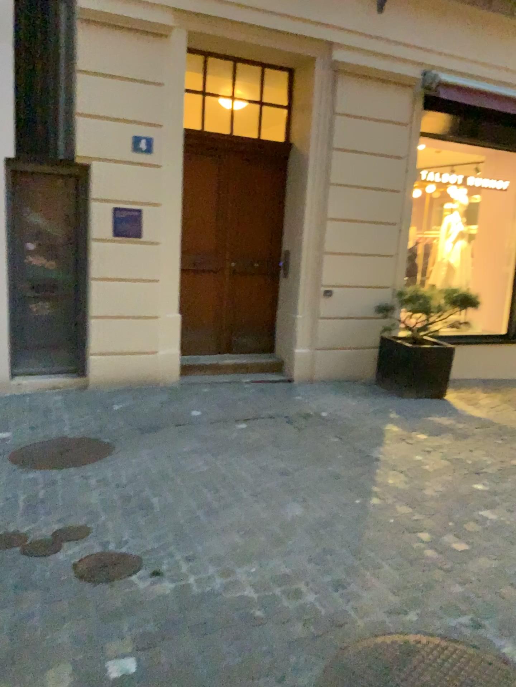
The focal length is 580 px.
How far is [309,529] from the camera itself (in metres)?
2.93

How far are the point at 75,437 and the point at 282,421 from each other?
172 cm

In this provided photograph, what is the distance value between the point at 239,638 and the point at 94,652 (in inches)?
19.5

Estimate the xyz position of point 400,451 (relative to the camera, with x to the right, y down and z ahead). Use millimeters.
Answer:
(1081, 867, 4332)

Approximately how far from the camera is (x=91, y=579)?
239cm

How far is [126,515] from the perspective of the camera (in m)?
3.04

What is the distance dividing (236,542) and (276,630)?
700 mm

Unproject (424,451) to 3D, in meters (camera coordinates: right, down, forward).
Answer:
(1.27, 0.87, 4.36)

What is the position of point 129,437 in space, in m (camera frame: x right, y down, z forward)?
(-0.98, 0.78, 4.39)

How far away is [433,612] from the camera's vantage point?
7.29 feet

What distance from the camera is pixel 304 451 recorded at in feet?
13.8

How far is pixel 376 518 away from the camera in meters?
3.10

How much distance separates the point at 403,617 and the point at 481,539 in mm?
931

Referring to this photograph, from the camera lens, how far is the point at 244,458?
3986 mm

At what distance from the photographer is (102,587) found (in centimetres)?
233

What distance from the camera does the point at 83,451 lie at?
13.3 ft
